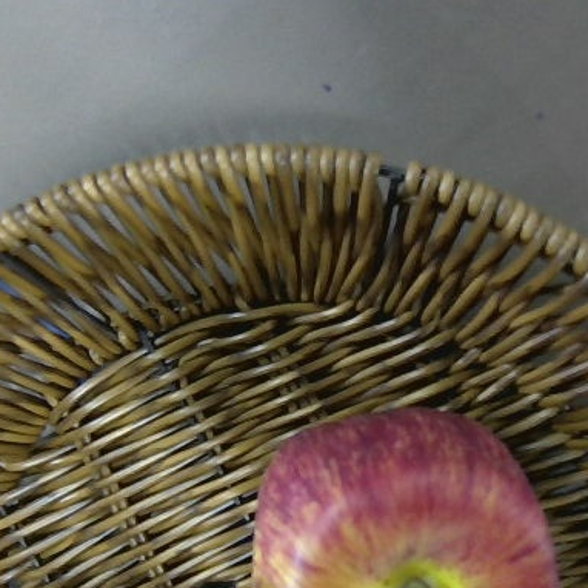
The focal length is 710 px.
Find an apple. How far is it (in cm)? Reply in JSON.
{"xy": [407, 587], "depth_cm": 12.9}
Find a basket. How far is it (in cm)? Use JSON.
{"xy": [103, 364], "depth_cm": 18.6}
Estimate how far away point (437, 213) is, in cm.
16.1
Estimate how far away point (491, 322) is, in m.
0.175
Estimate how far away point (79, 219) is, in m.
0.162
